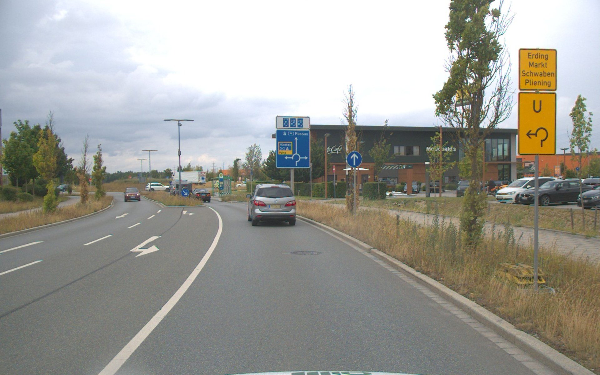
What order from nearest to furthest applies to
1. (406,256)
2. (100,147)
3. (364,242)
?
1. (406,256)
2. (364,242)
3. (100,147)

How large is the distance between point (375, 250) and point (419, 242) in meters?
0.97

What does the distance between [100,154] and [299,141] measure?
1124 inches

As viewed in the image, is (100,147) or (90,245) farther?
(100,147)

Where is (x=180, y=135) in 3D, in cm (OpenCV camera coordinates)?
(-1089, -404, 4407)

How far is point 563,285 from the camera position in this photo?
7.51 m

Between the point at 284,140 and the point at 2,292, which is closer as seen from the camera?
the point at 2,292

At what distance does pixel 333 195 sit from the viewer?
162 feet

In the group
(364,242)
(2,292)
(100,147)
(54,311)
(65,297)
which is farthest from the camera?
(100,147)

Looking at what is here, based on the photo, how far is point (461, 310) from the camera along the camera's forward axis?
6.28 metres

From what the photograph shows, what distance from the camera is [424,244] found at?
9.38 meters

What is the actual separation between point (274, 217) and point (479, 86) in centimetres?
1108

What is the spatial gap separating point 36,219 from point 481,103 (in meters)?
23.4

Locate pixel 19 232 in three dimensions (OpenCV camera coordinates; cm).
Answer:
(-1047, 170, 1853)

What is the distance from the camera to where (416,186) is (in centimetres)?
6655

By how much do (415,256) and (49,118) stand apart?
23.9 metres

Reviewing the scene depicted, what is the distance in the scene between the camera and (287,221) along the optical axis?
64.6 ft

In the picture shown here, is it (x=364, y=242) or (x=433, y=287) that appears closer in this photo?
(x=433, y=287)

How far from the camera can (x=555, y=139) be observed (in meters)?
7.46

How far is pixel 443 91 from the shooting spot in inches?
375

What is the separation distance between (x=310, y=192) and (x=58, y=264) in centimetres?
4549

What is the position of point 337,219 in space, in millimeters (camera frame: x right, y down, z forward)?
(1180, 1210, 18464)

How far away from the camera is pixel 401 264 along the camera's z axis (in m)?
9.46
